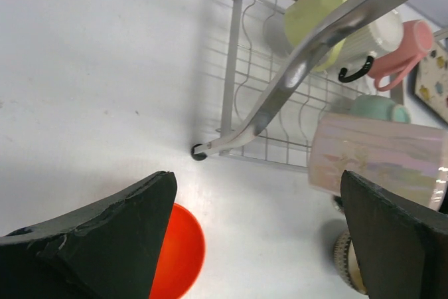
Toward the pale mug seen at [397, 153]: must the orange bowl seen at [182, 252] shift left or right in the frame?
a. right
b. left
a
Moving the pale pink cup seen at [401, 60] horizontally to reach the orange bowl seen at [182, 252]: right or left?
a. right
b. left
b
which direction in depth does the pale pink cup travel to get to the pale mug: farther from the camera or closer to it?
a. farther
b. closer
b
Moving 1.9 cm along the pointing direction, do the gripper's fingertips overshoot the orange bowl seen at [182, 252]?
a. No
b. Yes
a
